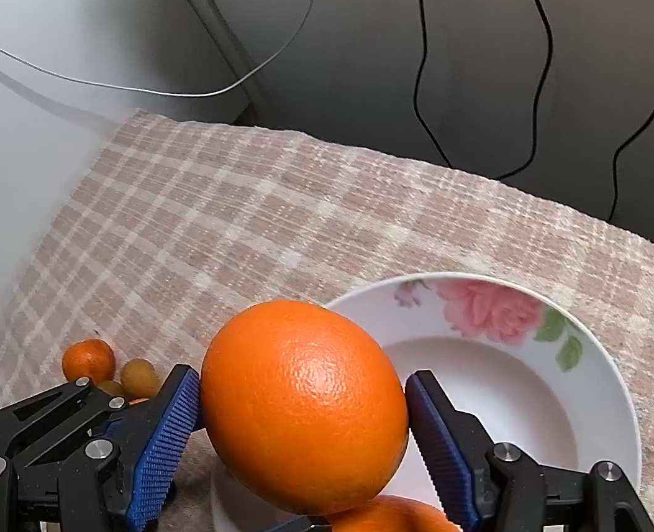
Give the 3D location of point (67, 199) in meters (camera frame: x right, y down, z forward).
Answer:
(-0.290, -0.078, 0.356)

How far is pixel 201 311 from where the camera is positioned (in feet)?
0.756

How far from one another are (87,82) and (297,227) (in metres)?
0.307

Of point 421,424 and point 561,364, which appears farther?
point 561,364

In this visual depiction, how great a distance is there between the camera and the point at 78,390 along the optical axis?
5.29 inches

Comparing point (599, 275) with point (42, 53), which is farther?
point (42, 53)

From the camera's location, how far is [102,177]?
1.139 feet

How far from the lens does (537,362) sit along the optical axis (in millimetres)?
139

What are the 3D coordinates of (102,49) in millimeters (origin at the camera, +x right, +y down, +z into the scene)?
(-246, -248, 326)

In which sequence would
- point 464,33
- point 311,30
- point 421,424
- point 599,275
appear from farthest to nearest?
point 311,30 > point 464,33 > point 599,275 > point 421,424

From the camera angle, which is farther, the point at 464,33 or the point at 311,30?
the point at 311,30

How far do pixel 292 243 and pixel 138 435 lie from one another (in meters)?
0.167

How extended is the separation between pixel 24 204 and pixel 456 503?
45.2cm

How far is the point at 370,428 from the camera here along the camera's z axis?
94 millimetres

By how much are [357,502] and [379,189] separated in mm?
180

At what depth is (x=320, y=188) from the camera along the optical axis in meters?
0.247

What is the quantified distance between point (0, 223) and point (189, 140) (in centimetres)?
23.5

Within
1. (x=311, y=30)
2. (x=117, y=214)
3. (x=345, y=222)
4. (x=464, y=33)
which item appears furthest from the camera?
(x=311, y=30)

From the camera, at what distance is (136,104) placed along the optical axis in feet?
1.297

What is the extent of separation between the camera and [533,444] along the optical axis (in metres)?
0.133

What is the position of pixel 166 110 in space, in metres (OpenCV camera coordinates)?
(-0.202, -0.201, 0.432)

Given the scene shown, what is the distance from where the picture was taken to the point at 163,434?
8.2 centimetres

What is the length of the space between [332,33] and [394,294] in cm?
30.3
